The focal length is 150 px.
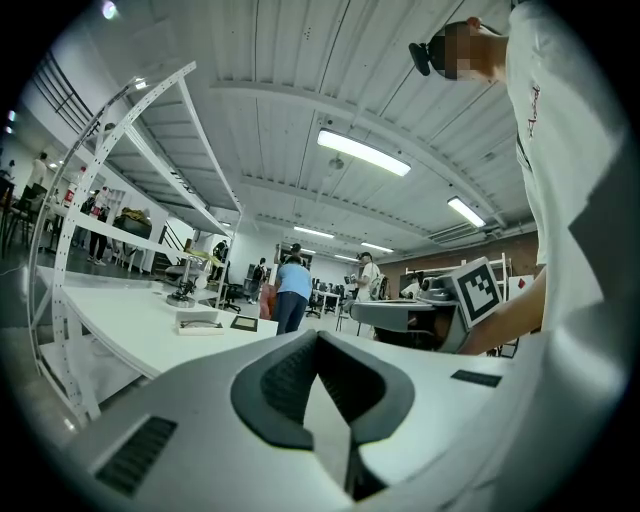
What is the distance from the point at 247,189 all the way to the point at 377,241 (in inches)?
158.56

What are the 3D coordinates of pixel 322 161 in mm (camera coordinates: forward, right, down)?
(2181, 51, -1474)

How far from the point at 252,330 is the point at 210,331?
0.180 meters

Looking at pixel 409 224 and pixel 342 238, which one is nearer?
pixel 409 224

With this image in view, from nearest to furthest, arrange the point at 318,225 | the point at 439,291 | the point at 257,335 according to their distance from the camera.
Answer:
the point at 439,291 < the point at 257,335 < the point at 318,225

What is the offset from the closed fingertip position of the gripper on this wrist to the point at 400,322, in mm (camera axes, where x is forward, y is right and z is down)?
(45, 87, 27)

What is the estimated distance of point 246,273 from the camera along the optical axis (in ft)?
14.460

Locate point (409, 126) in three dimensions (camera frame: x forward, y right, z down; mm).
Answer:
(1279, 1043, -1479)

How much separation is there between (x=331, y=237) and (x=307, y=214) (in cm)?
96.1

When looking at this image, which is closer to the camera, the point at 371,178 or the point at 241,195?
the point at 371,178

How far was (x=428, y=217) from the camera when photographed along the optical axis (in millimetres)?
3009

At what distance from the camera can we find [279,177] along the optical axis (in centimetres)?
272.2

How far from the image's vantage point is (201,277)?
1.746ft

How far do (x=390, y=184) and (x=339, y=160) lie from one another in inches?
47.30

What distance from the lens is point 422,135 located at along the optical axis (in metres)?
1.328

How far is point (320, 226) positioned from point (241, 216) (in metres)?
2.718

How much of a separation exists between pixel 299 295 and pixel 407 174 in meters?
2.384

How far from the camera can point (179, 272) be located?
1.346m

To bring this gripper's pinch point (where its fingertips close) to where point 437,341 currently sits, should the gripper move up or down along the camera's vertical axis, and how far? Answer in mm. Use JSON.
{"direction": "down", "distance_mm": 50}

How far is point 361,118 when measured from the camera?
120.4 centimetres

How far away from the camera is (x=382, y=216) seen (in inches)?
130.54

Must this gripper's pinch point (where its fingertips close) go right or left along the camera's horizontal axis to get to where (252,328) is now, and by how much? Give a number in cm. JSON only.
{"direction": "left", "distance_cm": 29.2}

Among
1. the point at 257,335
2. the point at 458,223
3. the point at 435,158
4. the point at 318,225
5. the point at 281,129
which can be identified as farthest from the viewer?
the point at 318,225

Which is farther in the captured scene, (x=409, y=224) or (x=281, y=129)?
(x=409, y=224)

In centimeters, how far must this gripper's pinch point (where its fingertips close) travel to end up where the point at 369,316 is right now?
8.9

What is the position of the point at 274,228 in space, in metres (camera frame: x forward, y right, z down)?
(4.679, -1.431, -0.818)

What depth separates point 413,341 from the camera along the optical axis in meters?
0.161
